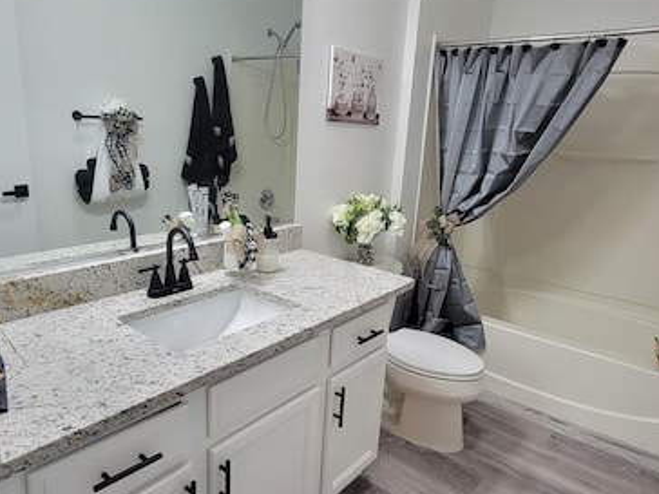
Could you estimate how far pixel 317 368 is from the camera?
1.35m

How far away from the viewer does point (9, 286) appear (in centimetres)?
115

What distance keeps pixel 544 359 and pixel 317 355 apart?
1480 mm

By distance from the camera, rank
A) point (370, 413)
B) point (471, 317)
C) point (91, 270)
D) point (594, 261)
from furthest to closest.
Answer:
point (594, 261)
point (471, 317)
point (370, 413)
point (91, 270)

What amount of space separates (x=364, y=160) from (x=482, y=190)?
0.59m

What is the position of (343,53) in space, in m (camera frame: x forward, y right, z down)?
(1.95, 0.05, -0.80)

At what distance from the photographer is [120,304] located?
131 cm

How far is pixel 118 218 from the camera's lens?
1.51 metres

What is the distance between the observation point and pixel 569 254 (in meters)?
2.94

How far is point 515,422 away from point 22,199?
2.24 m

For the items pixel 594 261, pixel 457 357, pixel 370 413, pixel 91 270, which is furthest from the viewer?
pixel 594 261

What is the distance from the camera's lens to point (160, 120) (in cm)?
158

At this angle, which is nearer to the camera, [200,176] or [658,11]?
[200,176]

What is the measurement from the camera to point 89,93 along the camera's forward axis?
4.60ft

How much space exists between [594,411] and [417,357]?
92cm

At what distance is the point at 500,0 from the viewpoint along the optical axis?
112 inches

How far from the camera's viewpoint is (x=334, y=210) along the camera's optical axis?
7.03 ft

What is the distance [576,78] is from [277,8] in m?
1.29

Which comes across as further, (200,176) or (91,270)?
(200,176)

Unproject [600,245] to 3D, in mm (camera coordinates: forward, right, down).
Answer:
(2829, 1565, -10)

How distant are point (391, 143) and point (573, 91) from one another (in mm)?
815

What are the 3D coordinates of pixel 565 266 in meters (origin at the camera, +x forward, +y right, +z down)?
(2.97, 1.44, 0.12)

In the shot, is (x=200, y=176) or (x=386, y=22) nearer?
(x=200, y=176)
